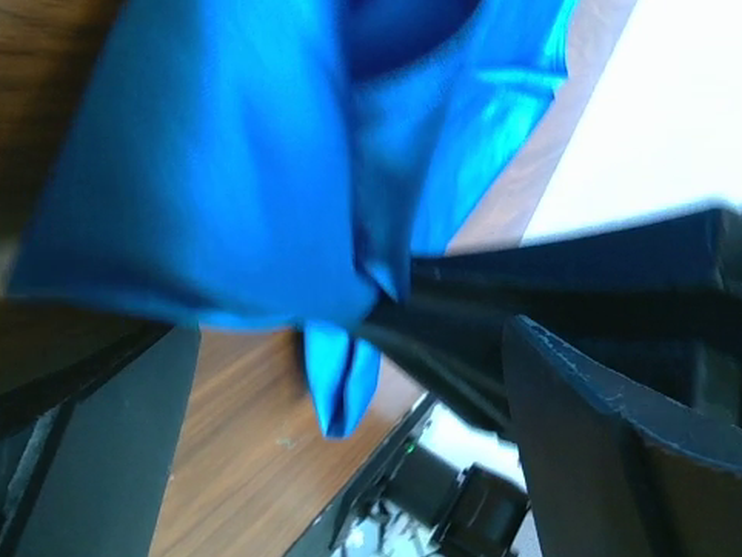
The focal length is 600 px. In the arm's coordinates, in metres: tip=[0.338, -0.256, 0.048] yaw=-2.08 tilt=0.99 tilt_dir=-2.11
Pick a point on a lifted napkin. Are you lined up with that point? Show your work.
Lifted napkin: at (264, 114)
Spot straight below the gripper: (235, 260)
Error right in the image ~ 0.000 m
Error up in the image ~ 0.060 m
Image right, in the arm's axes = (cos(yaw), sin(yaw)) = (cos(-2.08), sin(-2.08)) = (-0.487, -0.873)
Image up, in the arm's axes = (-sin(yaw), cos(yaw)) = (0.873, -0.487)
Move = error right * image right + error up * image up = 0.000 * (-0.487, -0.873) + 0.060 * (0.873, -0.487) = (0.052, -0.029) m
Goal = tip + move = (0.338, -0.256) + (0.052, -0.029) = (0.390, -0.285) m
Length of the move = sqrt(0.052**2 + (-0.029)**2) = 0.060 m
Lined up (within 0.02 m)? 0.060 >= 0.02, so no
